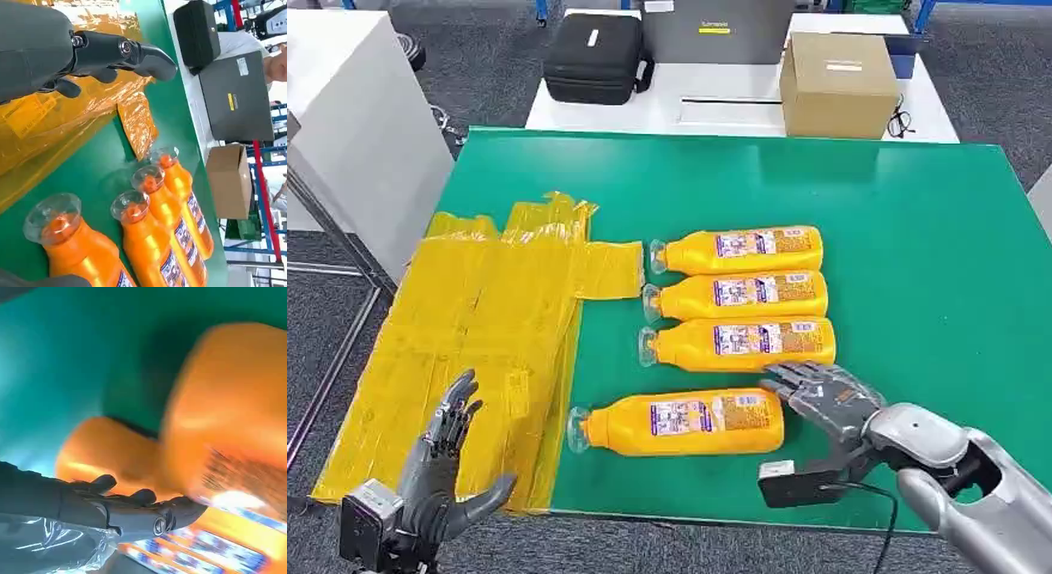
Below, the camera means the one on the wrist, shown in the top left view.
**Question:** Which one is more distant from the lens: the bottle caps located at (54, 218) or the spot at (201, 52)? Format: JSON
**Answer:** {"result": "spot at (201, 52)"}

**Question:** Need depth of the spot at (148, 273) from the camera. Report lengths in millimeters. Format: JSON
**Answer:** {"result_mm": 367}

**Question:** Camera distance of the spot at (151, 227) (millimeters)? Format: JSON
**Answer:** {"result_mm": 374}

**Question:** Report the depth value at the spot at (224, 178). Report lengths in millimeters. Format: JSON
**Answer:** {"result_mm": 899}

**Question:** Give an estimate of the distance between the spot at (224, 178) and the spot at (56, 260). Report lengths in millimeters. Format: JSON
**Answer:** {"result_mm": 749}

**Question:** The spot at (56, 260) nearer to the lens than the spot at (140, 249)? Format: JSON
**Answer:** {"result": true}

**Question:** Depth reading at the spot at (252, 68) (millimeters)? Format: JSON
**Answer:** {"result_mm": 918}

